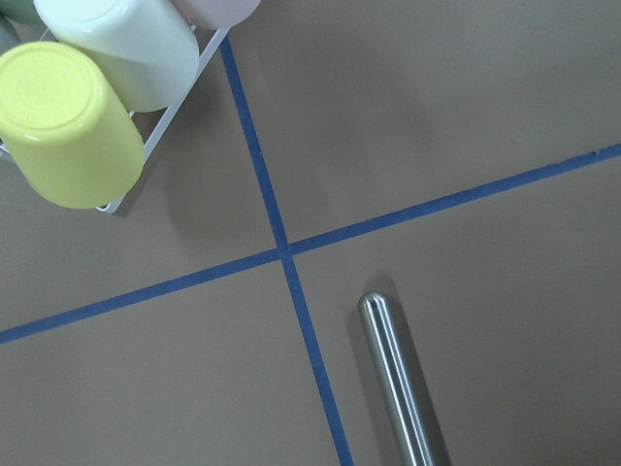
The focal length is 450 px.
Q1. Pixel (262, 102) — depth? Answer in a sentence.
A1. Pixel (262, 102) sits about 379 mm away.

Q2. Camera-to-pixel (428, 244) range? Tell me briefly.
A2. Roughly 364 mm.

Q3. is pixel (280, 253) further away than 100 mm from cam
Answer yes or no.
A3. yes

